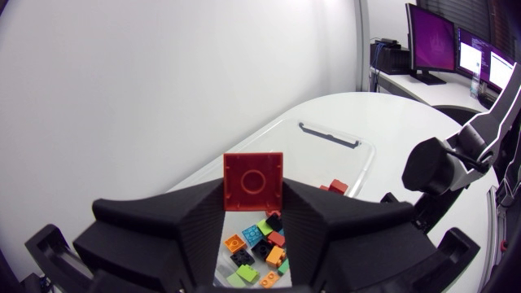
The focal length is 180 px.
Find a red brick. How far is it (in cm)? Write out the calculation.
Position in the image: (253, 181)
Edge pixels: (223, 181), (282, 181)
Apparent size = 282 - 223 = 59 px
Real size ~ 3.1 cm
Depth = focal length * real size / apparent size = 180 * 3.1 / 59 = 9.5 cm
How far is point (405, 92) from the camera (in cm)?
87.5
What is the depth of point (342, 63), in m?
1.095
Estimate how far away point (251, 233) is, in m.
0.316
